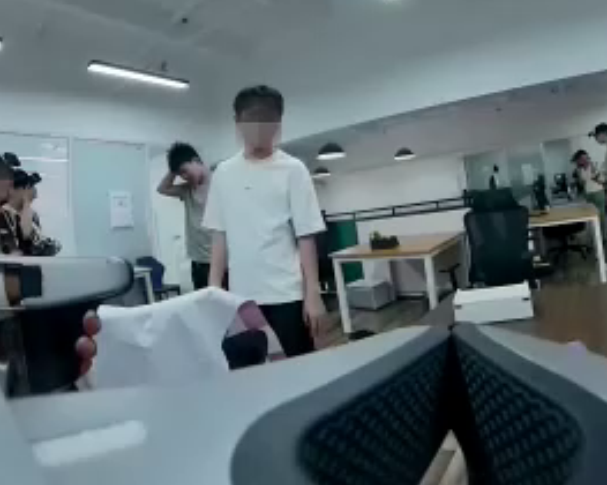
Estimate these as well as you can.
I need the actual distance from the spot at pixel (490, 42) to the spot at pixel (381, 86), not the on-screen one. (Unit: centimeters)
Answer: about 140.3 cm
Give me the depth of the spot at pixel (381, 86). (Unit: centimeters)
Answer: about 383.2 cm
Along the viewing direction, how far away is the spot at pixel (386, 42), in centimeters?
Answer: about 369.0 cm
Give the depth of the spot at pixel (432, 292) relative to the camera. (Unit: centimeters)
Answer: about 271.6 cm
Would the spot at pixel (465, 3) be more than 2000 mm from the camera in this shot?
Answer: yep
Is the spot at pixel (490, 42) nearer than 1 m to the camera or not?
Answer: nope
